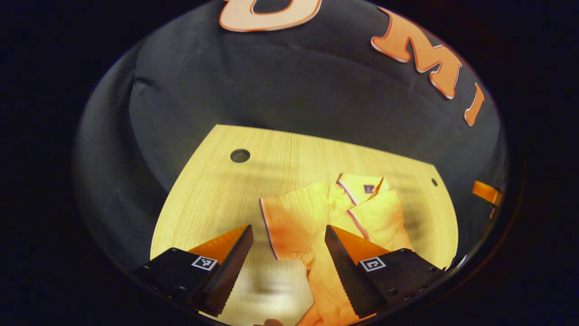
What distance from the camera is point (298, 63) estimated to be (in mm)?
285

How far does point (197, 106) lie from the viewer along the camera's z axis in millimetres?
395

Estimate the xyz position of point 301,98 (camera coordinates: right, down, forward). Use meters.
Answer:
(0.033, -0.230, 0.385)

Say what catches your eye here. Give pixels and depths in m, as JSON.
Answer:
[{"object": "orange polo shirt", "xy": [316, 217], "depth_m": 0.296}]

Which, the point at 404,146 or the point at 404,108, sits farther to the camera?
the point at 404,146

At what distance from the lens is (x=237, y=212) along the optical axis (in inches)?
11.38

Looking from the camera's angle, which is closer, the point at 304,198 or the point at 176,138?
the point at 304,198

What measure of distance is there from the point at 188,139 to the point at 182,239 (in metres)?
0.43

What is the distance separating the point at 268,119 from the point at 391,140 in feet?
1.57

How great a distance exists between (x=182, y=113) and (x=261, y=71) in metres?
0.32

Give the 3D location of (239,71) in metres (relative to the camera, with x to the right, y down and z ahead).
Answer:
(-0.150, -0.320, 0.317)

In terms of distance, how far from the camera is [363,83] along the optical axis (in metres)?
0.31

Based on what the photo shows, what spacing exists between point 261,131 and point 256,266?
18.21 inches

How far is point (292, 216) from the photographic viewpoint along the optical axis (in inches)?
11.52

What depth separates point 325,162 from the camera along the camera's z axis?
1.404 ft

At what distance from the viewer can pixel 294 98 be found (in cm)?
38.5

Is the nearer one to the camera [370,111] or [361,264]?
[361,264]

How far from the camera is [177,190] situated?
0.972 ft
